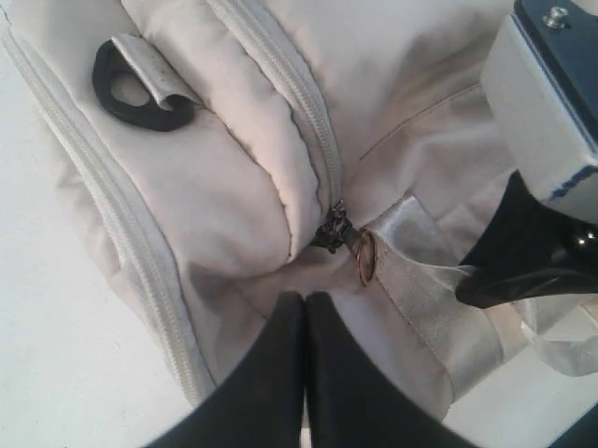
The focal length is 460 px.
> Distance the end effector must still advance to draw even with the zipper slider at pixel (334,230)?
10.9 centimetres
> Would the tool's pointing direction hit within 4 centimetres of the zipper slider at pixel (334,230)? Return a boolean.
true
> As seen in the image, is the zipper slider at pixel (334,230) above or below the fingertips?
above
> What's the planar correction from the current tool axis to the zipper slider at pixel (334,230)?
1.7 centimetres to the right, then 2.1 centimetres down
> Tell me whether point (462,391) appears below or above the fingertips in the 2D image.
below
